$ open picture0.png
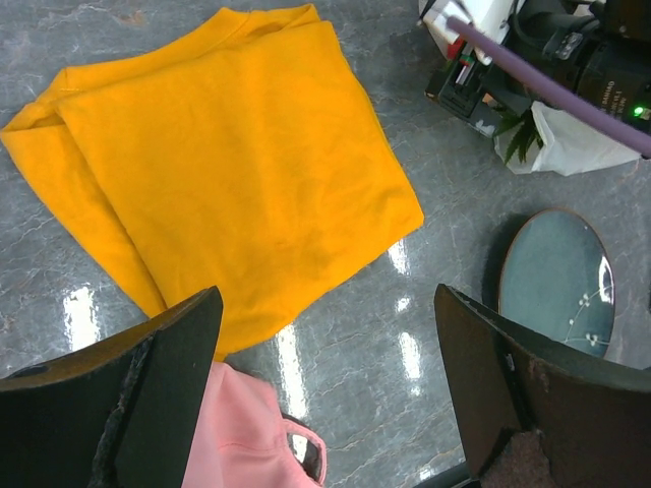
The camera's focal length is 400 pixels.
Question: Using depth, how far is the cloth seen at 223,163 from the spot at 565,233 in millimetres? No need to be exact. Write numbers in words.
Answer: Four hundred eight millimetres

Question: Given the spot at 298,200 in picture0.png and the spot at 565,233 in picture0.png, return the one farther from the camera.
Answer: The spot at 565,233 in picture0.png

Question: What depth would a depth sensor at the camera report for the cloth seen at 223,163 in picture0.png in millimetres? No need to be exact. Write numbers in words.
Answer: Three hundred six millimetres

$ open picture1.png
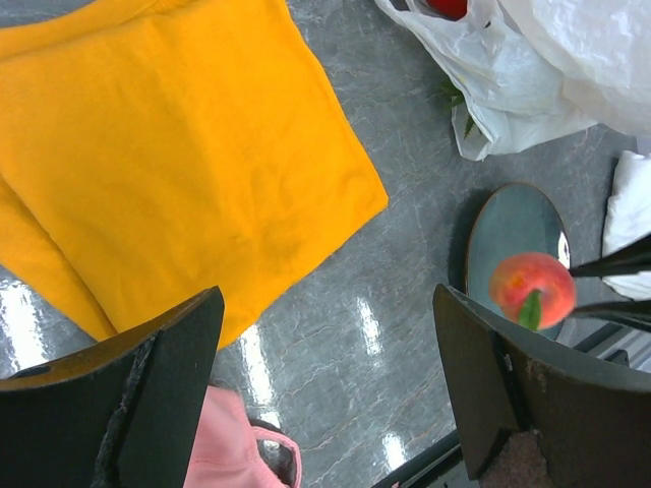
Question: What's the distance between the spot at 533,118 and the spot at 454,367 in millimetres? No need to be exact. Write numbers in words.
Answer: Three hundred fifty-one millimetres

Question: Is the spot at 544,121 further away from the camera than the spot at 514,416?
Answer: Yes

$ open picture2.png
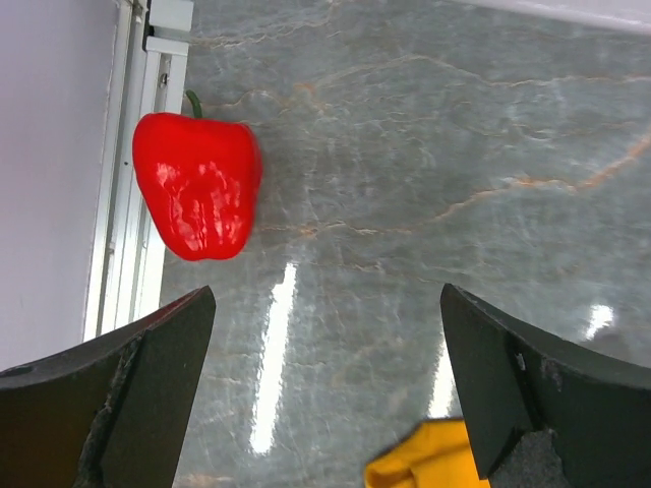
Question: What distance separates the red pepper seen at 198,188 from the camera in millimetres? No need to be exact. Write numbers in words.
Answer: Two hundred twenty-six millimetres

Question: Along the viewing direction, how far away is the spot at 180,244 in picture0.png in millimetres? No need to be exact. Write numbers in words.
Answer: Two hundred ninety millimetres

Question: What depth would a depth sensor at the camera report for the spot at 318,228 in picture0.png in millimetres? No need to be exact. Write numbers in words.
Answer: Three hundred thirty-seven millimetres

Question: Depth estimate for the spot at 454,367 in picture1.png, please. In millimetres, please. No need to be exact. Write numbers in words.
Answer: One hundred twenty-five millimetres

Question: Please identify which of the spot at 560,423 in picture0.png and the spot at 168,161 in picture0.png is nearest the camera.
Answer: The spot at 560,423 in picture0.png

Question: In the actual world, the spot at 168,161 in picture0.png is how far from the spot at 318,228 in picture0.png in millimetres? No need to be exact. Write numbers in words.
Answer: One hundred twenty-seven millimetres

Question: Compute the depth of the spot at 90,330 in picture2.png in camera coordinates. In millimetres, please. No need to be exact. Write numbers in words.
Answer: Three hundred thirteen millimetres

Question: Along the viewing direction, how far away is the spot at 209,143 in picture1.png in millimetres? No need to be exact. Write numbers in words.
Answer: Two hundred eighty millimetres

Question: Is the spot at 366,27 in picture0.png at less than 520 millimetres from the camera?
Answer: Yes

